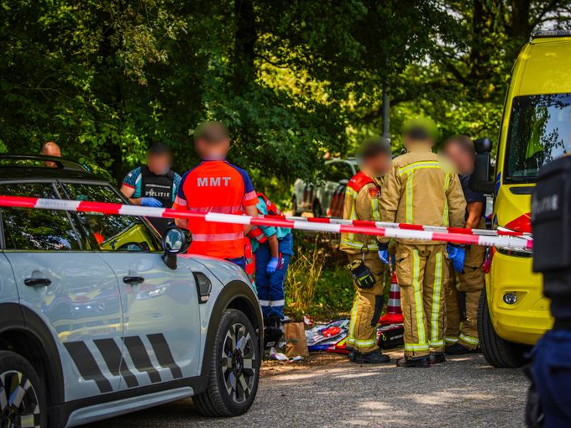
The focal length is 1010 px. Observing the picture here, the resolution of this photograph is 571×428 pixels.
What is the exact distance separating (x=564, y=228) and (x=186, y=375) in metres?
3.67

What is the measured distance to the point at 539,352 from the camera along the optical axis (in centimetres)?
318

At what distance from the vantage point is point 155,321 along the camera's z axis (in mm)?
5997

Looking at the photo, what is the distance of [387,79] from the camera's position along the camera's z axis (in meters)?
15.9

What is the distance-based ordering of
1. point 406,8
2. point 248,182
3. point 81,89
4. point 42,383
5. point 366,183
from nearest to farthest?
point 42,383 < point 248,182 < point 366,183 < point 81,89 < point 406,8

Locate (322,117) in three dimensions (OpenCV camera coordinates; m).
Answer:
(0.55, -1.46, 15.26)

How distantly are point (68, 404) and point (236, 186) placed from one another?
2720 millimetres

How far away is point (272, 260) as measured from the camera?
10009mm

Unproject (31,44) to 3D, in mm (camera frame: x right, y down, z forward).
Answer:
(-3219, -2144, 12785)

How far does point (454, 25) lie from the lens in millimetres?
16016

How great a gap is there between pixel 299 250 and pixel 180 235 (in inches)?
340

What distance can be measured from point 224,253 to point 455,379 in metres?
2.24

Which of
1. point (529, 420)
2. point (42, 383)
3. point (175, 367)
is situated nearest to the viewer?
point (529, 420)

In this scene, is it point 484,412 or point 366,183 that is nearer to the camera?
point 484,412

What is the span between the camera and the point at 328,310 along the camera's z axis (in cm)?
1311

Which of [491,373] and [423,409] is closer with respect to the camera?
[423,409]

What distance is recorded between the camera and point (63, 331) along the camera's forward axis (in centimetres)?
519

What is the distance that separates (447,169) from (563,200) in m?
6.23

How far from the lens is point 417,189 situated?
29.6 feet

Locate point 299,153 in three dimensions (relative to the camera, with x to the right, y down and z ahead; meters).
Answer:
(0.19, -0.84, 13.87)

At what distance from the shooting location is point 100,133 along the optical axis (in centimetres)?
1285

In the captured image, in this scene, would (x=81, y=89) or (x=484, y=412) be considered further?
(x=81, y=89)

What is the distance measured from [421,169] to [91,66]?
610cm
